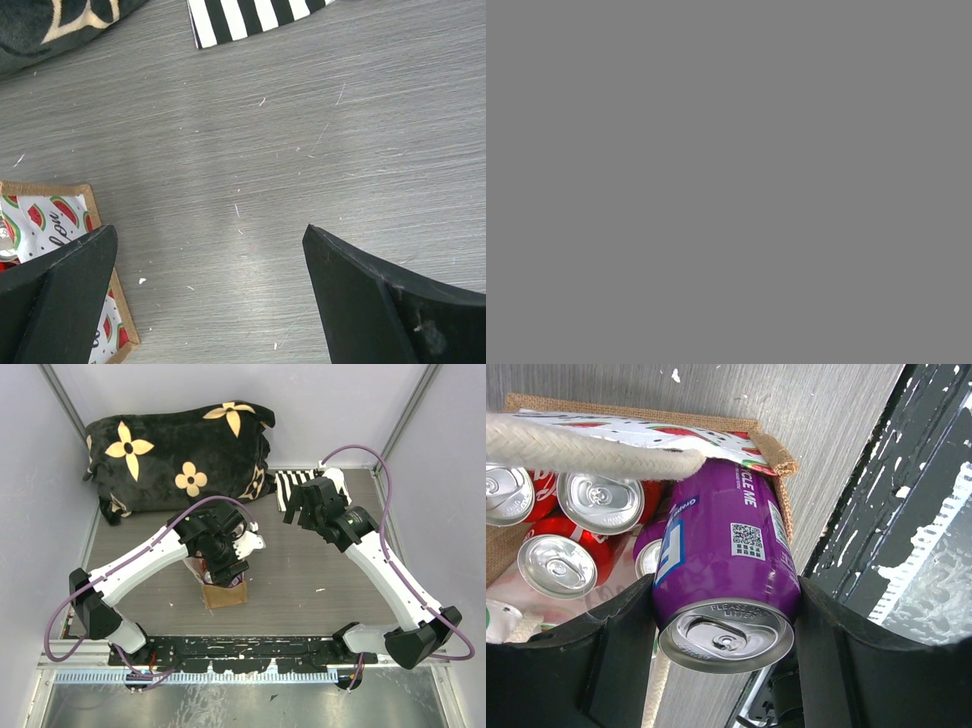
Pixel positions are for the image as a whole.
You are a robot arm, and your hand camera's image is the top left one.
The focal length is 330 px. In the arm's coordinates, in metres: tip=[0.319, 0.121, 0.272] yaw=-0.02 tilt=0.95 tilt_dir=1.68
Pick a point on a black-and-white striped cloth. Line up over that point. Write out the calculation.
Black-and-white striped cloth: at (259, 10)
Spot straight below the gripper: (248, 221)
Gap right in the image: about 0.016 m
Gap up in the image: about 0.253 m
Image right, in the arm's axes = (cos(yaw), sin(yaw)) = (cos(-0.02), sin(-0.02)) = (1.000, -0.020)
Image up, in the arm's axes = (-sin(yaw), cos(yaw)) = (0.020, 1.000)
Move = gap right * image right + gap up * image up = 0.016 * (1.000, -0.020) + 0.253 * (0.020, 1.000) = (0.021, 0.253) m
Target = tip + move = (0.319, 0.121) + (0.021, 0.253) = (0.340, 0.374) m
Distance to move = sqrt(0.021^2 + 0.253^2) = 0.254 m
Lined up before moving (within 0.02 m)? 0.254 >= 0.02, so no
